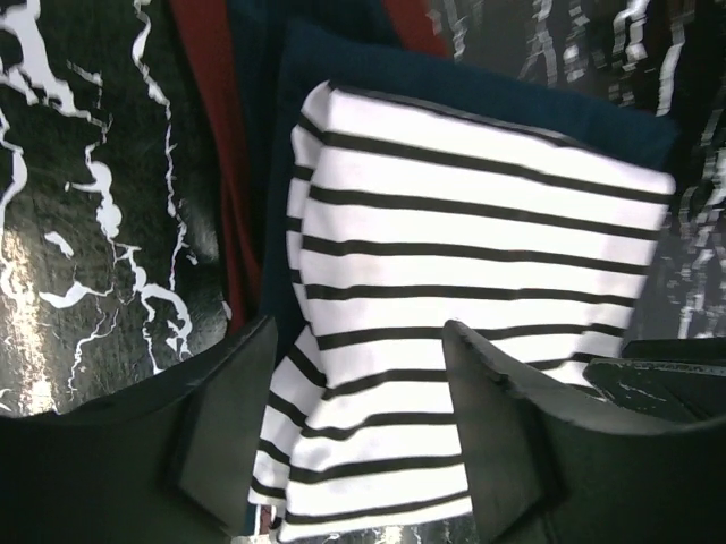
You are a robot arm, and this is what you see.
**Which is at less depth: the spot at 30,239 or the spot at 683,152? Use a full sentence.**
Of the spot at 30,239 and the spot at 683,152, the lower depth value goes to the spot at 30,239.

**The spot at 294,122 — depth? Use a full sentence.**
In this image, the depth of the spot at 294,122 is roughly 16.7 cm.

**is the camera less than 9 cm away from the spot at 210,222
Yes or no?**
No.

